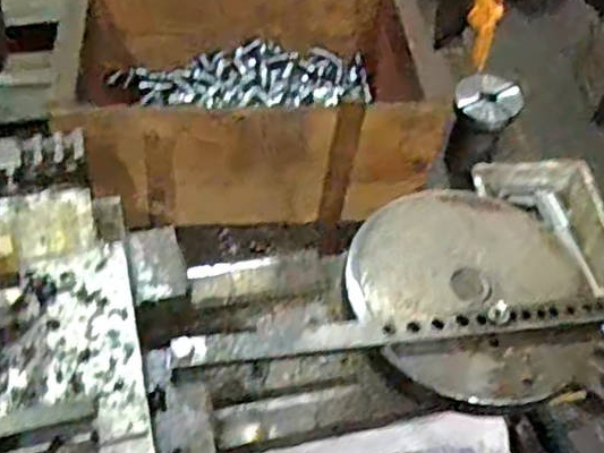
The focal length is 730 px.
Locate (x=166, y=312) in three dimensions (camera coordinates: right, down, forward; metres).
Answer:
(-0.104, 0.065, 0.550)

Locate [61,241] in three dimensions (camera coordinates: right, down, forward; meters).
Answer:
(-0.176, 0.011, 0.527)

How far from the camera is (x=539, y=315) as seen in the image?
532mm

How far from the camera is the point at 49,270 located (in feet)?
1.516

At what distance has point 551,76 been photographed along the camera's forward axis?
225.5cm

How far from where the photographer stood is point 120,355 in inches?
16.92

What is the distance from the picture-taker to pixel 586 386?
0.651 m

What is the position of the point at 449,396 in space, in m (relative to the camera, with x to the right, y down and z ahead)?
(0.101, 0.117, 0.500)

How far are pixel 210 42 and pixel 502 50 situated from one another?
177.3cm

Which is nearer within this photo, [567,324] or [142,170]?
[567,324]

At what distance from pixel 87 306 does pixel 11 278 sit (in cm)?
5.0

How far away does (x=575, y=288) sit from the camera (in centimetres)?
55.9

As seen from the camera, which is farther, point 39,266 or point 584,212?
point 584,212

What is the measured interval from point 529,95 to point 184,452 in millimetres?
2174

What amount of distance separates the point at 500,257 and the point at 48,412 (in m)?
0.354

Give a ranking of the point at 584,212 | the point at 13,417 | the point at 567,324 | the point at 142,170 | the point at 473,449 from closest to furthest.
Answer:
the point at 13,417 < the point at 567,324 < the point at 473,449 < the point at 142,170 < the point at 584,212

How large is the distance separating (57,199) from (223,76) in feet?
1.032

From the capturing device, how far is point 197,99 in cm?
80.3

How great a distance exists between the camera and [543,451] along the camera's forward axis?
60.9cm

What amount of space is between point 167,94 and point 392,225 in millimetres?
357

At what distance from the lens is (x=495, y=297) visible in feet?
1.824

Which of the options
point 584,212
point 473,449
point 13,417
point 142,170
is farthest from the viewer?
point 584,212

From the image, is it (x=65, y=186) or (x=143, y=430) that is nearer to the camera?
(x=143, y=430)
